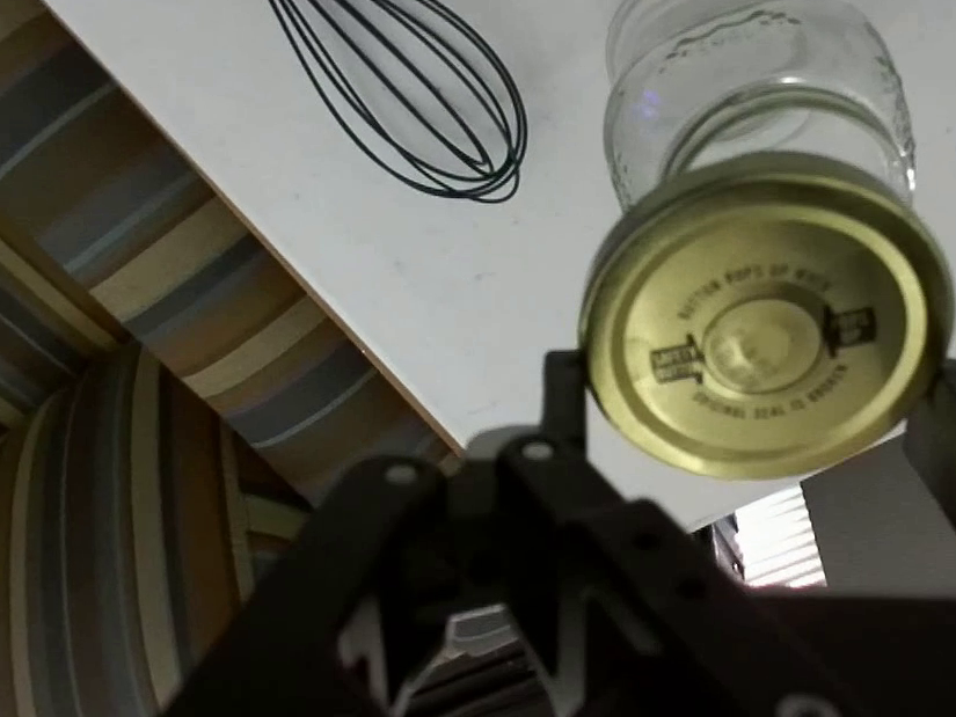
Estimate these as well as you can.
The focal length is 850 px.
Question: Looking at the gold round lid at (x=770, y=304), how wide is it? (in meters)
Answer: 0.065 meters

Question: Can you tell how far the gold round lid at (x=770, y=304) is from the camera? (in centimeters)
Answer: 14.9 centimeters

